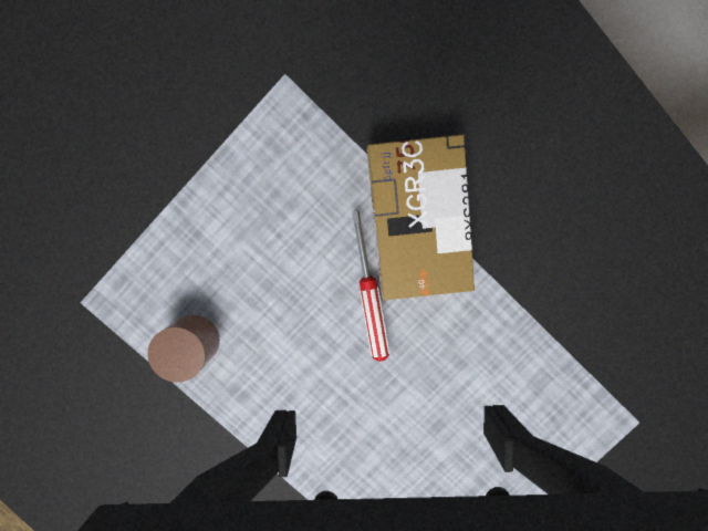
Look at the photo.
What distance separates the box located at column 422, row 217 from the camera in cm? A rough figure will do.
Close to 34 cm.
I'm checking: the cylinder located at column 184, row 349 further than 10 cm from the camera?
Yes
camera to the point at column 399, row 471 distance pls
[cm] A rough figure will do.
I'd estimate 40 cm.
